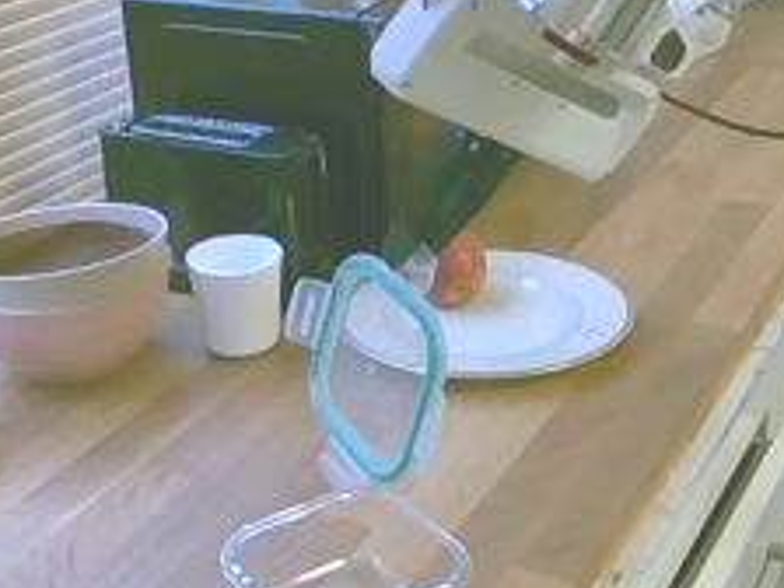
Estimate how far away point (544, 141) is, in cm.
82.4
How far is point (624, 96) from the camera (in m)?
0.835
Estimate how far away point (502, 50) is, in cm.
76.9
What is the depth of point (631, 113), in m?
0.844
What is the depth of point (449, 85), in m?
0.762
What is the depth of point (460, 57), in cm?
75.4
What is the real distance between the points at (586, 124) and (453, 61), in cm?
12.2
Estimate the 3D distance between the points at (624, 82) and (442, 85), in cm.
12.7
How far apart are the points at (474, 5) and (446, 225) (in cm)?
14.9
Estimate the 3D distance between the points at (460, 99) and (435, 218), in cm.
8.5
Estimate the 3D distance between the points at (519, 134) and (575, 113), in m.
0.040
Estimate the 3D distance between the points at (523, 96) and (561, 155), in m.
0.061
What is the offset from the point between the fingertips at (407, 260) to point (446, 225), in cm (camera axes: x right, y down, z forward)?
2.2, -2.0, -1.8
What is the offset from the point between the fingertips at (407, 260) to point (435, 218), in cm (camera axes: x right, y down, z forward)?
1.5, -2.4, -2.6
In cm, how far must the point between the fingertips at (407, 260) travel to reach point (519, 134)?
10.5
